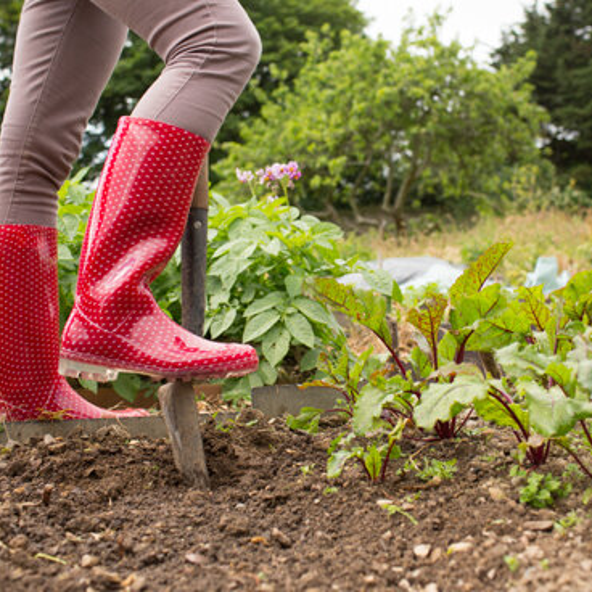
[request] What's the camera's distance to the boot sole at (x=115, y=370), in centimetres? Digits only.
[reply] 131.2
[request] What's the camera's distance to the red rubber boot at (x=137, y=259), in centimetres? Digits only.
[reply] 127.6
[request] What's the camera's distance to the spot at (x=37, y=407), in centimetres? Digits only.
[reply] 158.9
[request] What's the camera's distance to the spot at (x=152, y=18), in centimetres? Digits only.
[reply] 133.5
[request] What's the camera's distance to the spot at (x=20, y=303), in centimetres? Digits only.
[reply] 154.0
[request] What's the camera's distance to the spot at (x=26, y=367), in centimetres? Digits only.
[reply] 156.9
